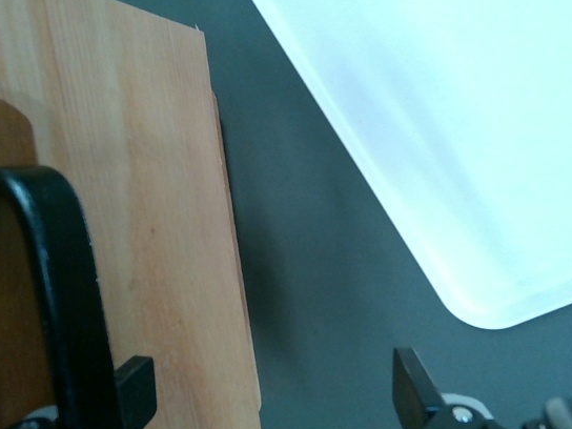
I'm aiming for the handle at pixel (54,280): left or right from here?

Left

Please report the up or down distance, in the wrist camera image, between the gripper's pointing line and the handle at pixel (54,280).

Up by 0.046 metres

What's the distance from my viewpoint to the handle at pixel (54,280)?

0.094 metres

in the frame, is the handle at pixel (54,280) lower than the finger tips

No

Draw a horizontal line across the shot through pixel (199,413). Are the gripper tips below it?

No

